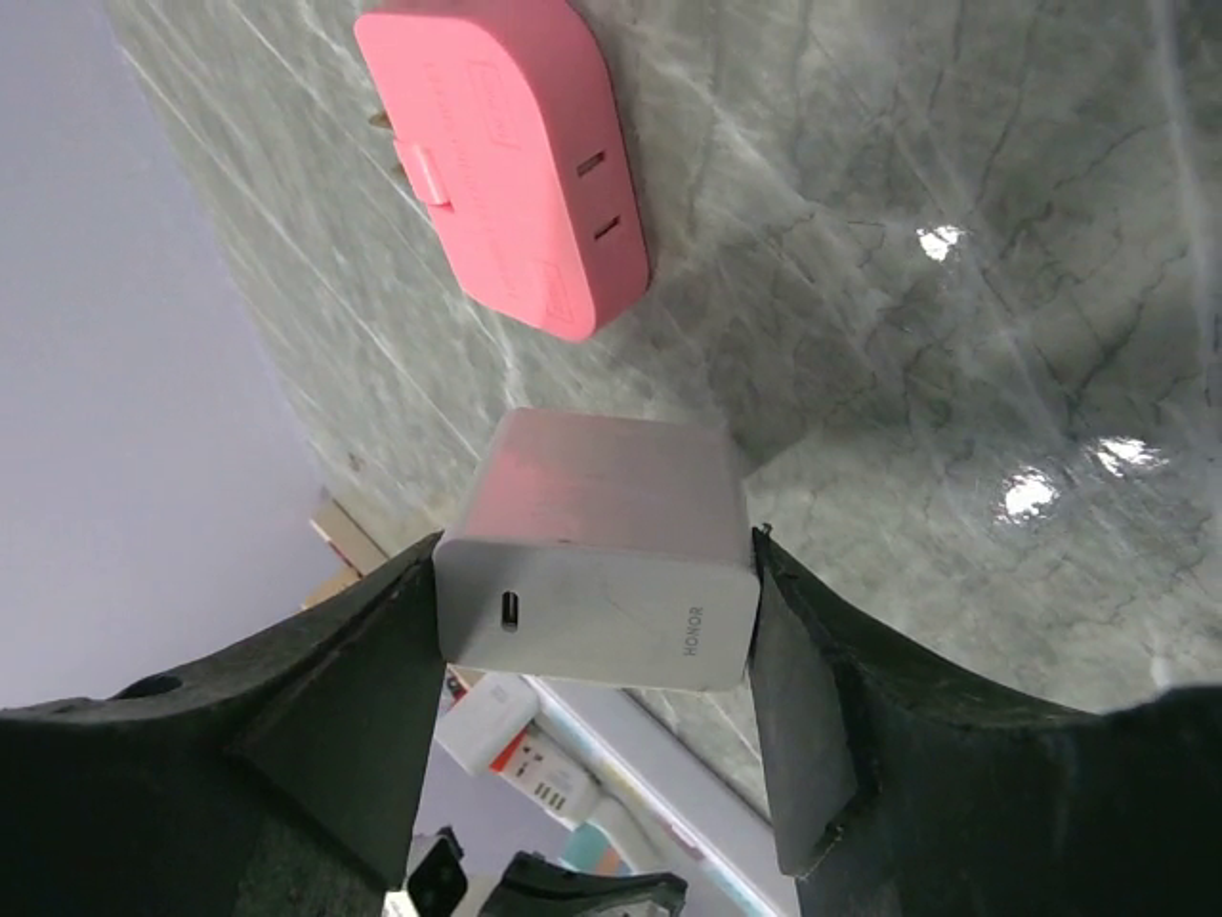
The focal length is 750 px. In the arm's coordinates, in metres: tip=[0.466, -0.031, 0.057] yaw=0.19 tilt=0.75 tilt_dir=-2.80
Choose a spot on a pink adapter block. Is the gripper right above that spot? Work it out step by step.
Pink adapter block: at (493, 86)
Going straight down, the gripper lands at: (701, 450)
Offset right in the picture ≈ -0.044 m
Offset up in the picture ≈ 0.068 m
Picture right, in the arm's axes = (cos(yaw), sin(yaw)) = (cos(0.19), sin(0.19)) = (0.982, 0.189)
Picture up, in the arm's axes = (-sin(yaw), cos(yaw)) = (-0.189, 0.982)
Move = offset right · picture right + offset up · picture up = -0.044 · (0.982, 0.189) + 0.068 · (-0.189, 0.982) = (-0.056, 0.058) m
Target = tip + move = (0.466, -0.031) + (-0.056, 0.058) = (0.410, 0.027) m
Distance to move = √((-0.056)² + 0.058²) = 0.081 m
Lined up (within 0.02 m)? 0.081 ≥ 0.02, so no
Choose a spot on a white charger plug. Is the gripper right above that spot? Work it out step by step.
White charger plug: at (592, 562)
Going straight down, the gripper lands at: (701, 450)
Offset right in the picture ≈ 0.009 m, after correcting for the viewing angle (in raw pixels, the point is left of the landing spot)
Offset up in the picture ≈ 0.023 m, after correcting for the viewing angle (in raw pixels, the point is below the landing spot)
Picture right, in the arm's axes = (cos(yaw), sin(yaw)) = (cos(0.19), sin(0.19)) = (0.982, 0.189)
Picture up, in the arm's axes = (-sin(yaw), cos(yaw)) = (-0.189, 0.982)
Move = offset right · picture right + offset up · picture up = 0.009 · (0.982, 0.189) + 0.023 · (-0.189, 0.982) = (0.004, 0.024) m
Target = tip + move = (0.466, -0.031) + (0.004, 0.024) = (0.470, -0.007) m
Distance to move = √(0.004² + 0.024²) = 0.024 m
Lined up (within 0.02 m)? 0.024 ≥ 0.02, so no
